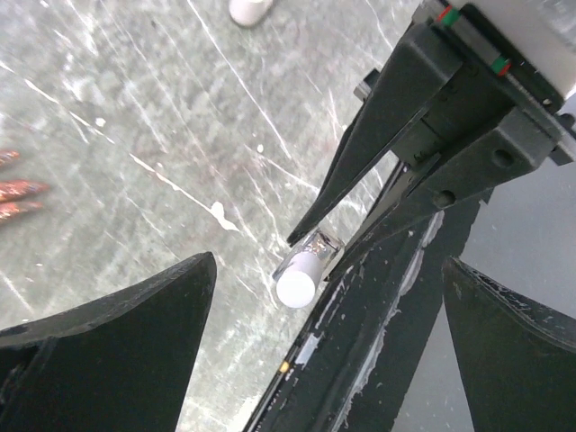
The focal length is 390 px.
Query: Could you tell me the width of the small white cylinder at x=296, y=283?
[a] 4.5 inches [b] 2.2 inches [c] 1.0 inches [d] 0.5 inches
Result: d
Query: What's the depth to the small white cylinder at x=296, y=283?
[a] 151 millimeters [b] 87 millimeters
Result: a
